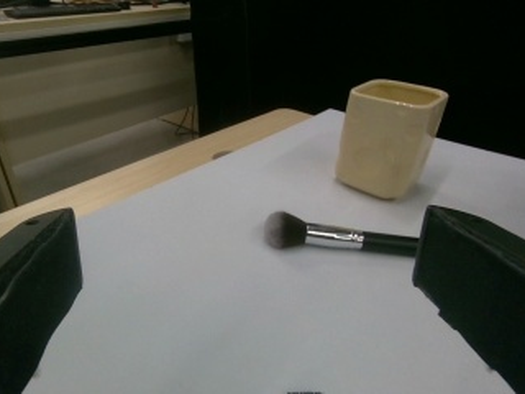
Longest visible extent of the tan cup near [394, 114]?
5.2 inches
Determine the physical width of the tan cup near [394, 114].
3.5 inches
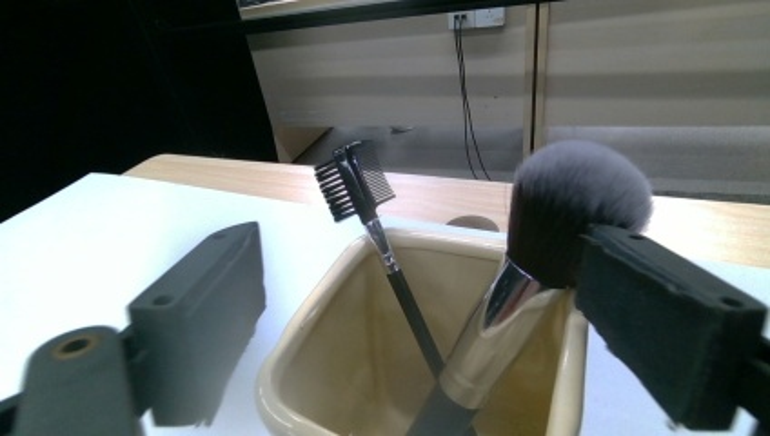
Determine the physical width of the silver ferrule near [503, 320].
0.7 inches
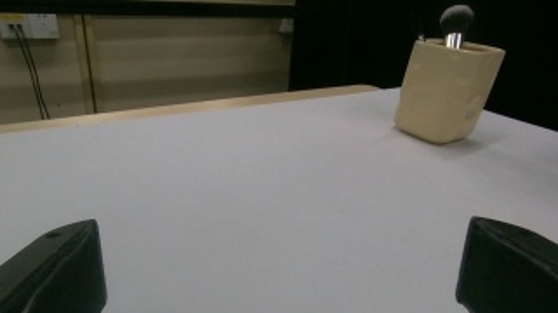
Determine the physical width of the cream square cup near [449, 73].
3.8 inches
